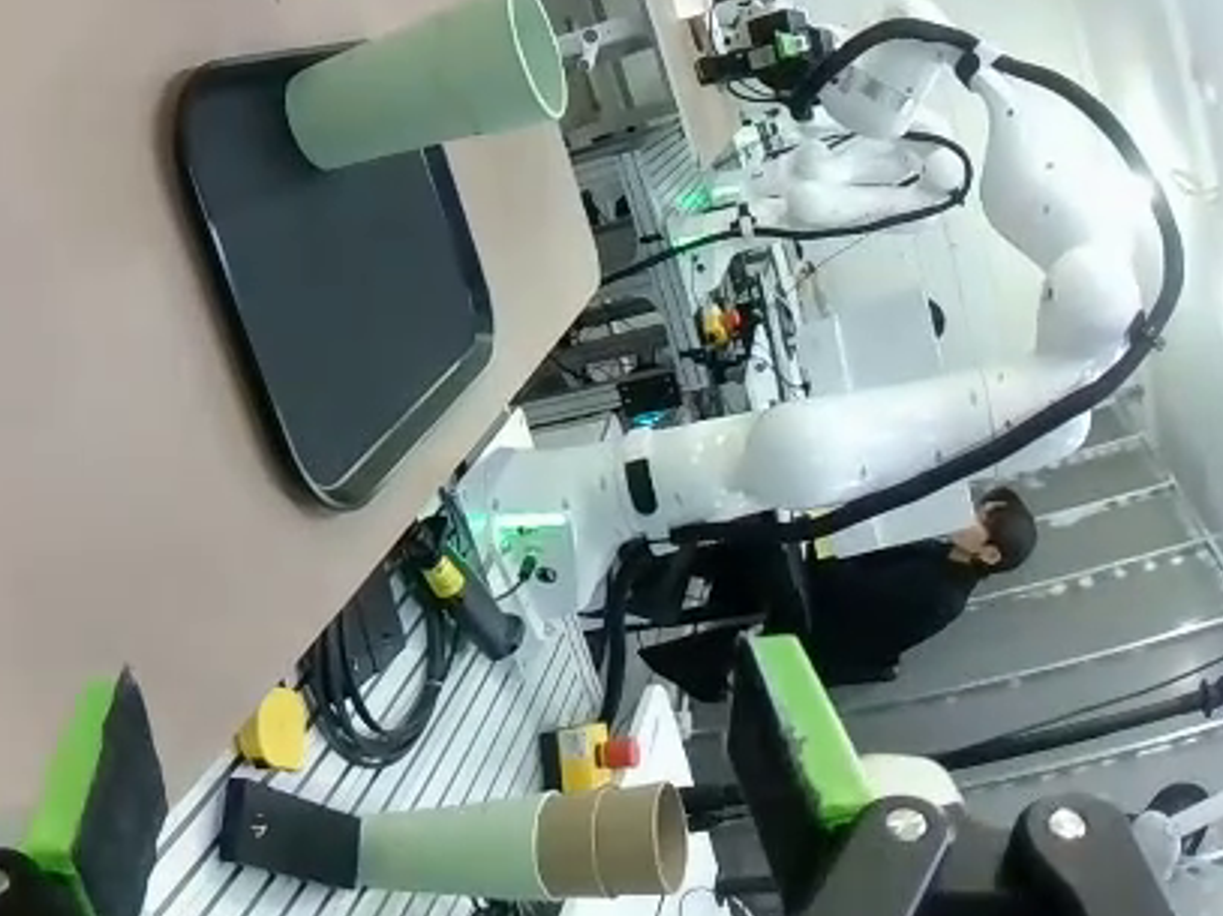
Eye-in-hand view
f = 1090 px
> I'm curious how wide the pale green cup at 476,67 is.
A) 0.307 metres B) 0.147 metres C) 0.071 metres
C
> Can you see whether the black tray or the pale green cup at 476,67 is farther from the camera?
A) the black tray B) the pale green cup
A
> What is the Euclidean distance between the pale green cup at 476,67 and the black tray at 350,277?
A) 0.167 metres B) 0.111 metres
A
> How long is the pale green cup at 476,67, as best you can tell?
A) 0.312 metres B) 0.050 metres C) 0.170 metres D) 0.092 metres
C
